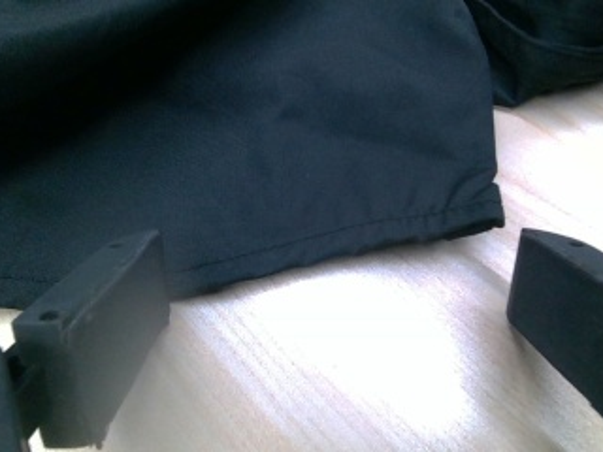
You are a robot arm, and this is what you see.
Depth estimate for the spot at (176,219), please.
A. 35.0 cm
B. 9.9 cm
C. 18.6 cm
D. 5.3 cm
B
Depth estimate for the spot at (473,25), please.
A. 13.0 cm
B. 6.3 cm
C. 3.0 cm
A
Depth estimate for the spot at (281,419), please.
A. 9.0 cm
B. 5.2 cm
A
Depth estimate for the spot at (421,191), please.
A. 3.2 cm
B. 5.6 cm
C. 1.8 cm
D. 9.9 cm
D
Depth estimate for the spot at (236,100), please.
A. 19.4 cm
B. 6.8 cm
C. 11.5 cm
C
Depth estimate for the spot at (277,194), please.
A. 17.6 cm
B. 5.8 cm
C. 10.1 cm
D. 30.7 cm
C
